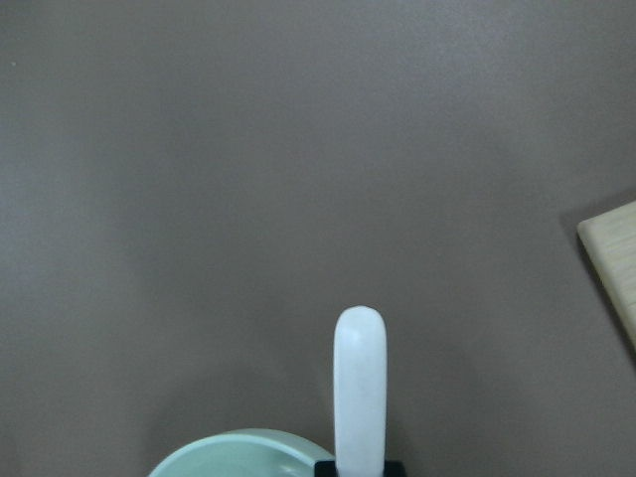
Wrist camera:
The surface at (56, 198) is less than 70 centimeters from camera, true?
Yes
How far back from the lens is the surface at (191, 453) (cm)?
About 22.1 centimeters
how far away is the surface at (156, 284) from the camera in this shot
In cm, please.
About 29.5 centimeters
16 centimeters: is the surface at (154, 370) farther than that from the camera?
Yes
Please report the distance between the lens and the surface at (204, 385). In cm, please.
About 28.1 centimeters
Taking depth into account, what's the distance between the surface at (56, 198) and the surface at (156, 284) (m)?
About 0.103 meters
